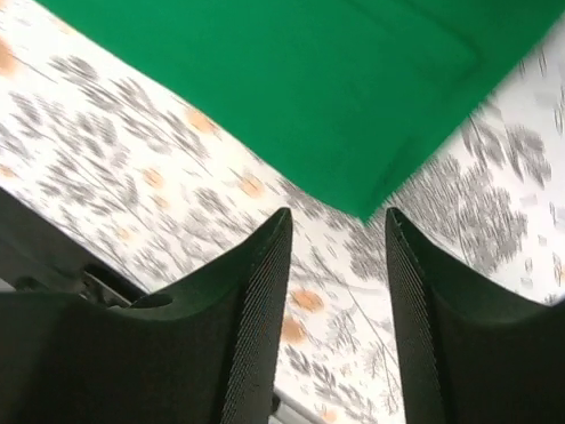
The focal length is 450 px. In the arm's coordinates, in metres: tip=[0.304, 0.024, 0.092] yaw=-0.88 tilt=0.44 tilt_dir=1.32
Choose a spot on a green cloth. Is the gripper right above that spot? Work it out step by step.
Green cloth: at (335, 17)
Going straight down, the gripper lands at: (384, 119)
Offset right in the image ≈ -0.024 m
Offset up in the image ≈ 0.047 m
Image right, in the arm's axes = (cos(yaw), sin(yaw)) = (cos(-0.88), sin(-0.88)) = (0.637, -0.771)
Image up, in the arm's axes = (-sin(yaw), cos(yaw)) = (0.771, 0.637)
Move = offset right * image right + offset up * image up = -0.024 * (0.637, -0.771) + 0.047 * (0.771, 0.637) = (0.021, 0.048) m
New position = tip + move = (0.304, 0.024) + (0.021, 0.048) = (0.325, 0.072) m
Length of the move = sqrt(0.021^2 + 0.048^2) = 0.052 m
Lined up (within 0.02 m)? 0.052 >= 0.02, so no
